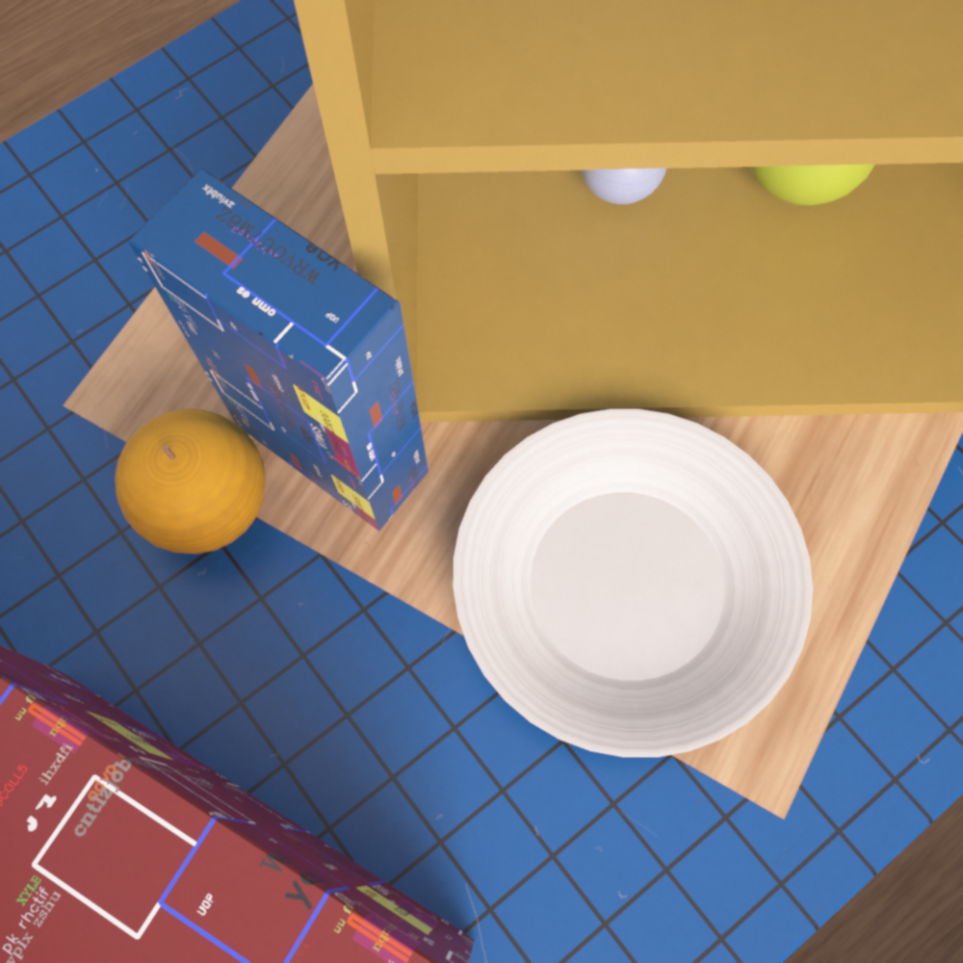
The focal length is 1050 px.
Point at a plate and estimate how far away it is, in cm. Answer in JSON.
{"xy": [633, 583], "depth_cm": 46.7}
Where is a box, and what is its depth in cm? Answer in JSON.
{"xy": [291, 344], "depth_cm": 33.6}
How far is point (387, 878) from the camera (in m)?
0.430
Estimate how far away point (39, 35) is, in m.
1.602
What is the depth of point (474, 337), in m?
0.501
